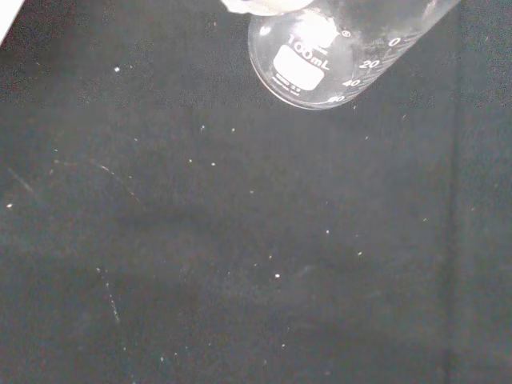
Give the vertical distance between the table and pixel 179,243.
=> 0.0 in
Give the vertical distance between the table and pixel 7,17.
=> 0.7 in
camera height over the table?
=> 8.9 in
